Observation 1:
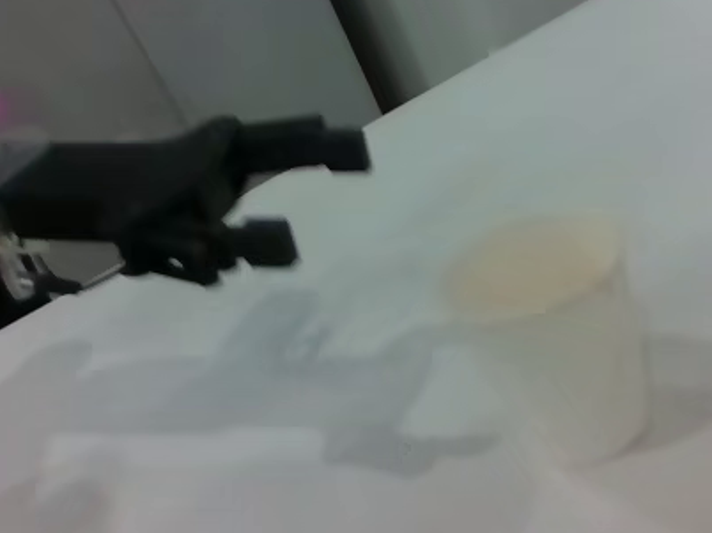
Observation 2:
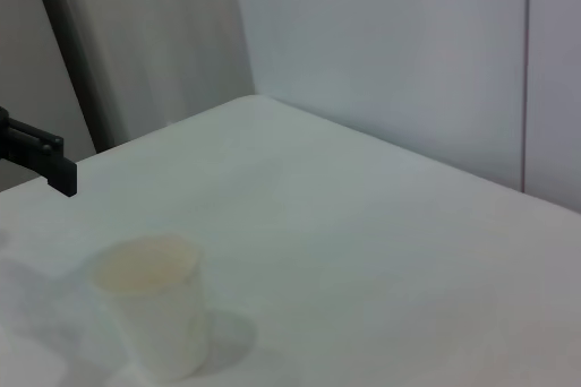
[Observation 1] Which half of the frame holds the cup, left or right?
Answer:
right
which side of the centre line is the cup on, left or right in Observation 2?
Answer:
left
